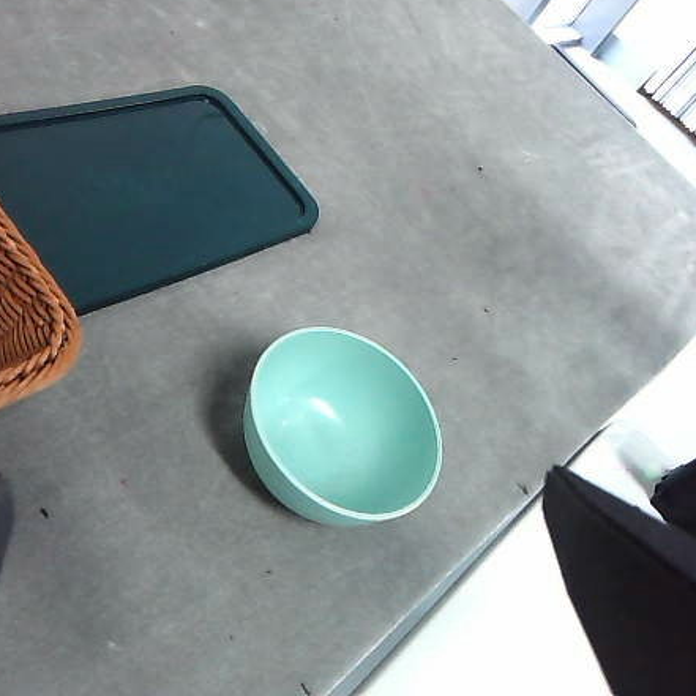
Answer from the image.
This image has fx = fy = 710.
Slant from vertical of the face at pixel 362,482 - 49 degrees
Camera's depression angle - 45 degrees
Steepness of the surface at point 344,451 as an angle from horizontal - 23 degrees
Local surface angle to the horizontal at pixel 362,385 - 59 degrees
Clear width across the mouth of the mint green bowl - 113 millimetres
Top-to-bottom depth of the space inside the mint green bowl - 49 millimetres
